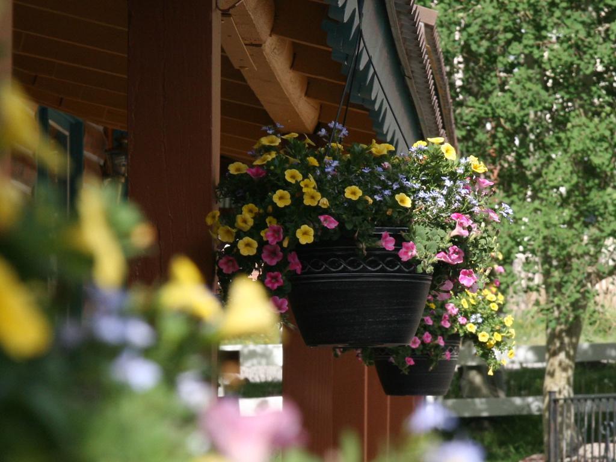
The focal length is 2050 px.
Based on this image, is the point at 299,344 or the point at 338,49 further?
the point at 299,344

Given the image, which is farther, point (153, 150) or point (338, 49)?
point (338, 49)

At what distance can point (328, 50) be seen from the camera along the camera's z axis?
25.4ft

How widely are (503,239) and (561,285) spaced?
227 centimetres

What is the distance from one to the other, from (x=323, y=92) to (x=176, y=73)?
4.35 m

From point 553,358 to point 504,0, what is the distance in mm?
6480

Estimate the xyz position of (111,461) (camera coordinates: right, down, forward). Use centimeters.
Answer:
(-10, 11, 101)

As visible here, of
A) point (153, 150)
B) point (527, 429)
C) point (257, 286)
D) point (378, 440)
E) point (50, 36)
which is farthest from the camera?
point (527, 429)

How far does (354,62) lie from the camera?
5.95 metres

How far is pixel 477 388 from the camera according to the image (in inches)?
1404

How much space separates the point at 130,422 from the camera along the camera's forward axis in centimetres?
104

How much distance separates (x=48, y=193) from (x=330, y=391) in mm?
8675

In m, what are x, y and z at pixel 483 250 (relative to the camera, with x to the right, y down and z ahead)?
(0.51, 0.06, 5.98)

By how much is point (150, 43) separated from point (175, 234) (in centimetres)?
45

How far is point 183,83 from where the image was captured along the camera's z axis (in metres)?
4.63

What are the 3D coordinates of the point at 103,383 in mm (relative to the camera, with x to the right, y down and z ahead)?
(-107, 80, 1074)

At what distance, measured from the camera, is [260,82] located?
777 centimetres

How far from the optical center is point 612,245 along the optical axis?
27953mm

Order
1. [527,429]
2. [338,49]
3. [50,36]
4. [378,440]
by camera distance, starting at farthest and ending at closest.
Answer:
[527,429] > [378,440] > [50,36] > [338,49]

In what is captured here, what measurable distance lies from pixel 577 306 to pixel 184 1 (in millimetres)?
22832

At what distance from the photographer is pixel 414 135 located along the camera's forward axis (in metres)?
9.58

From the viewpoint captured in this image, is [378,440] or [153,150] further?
[378,440]

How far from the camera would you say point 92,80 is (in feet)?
33.7
